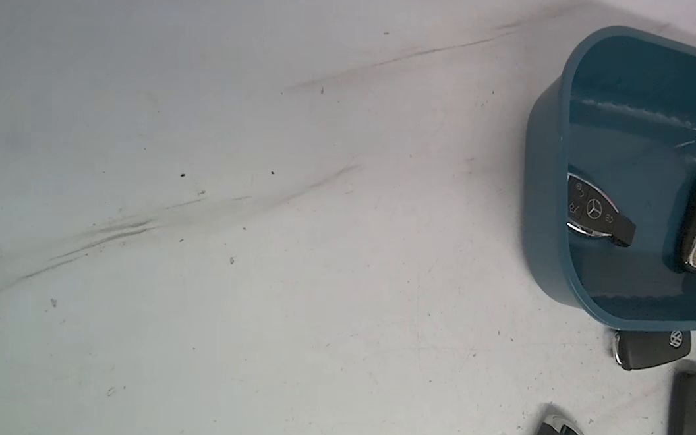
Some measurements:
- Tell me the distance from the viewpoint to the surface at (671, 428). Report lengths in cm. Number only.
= 28.4
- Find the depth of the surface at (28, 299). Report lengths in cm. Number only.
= 23.5
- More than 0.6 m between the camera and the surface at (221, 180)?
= No.
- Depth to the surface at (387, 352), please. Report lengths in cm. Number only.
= 25.7
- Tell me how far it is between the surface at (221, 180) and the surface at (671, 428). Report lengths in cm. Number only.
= 35.3
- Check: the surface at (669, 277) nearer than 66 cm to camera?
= Yes.
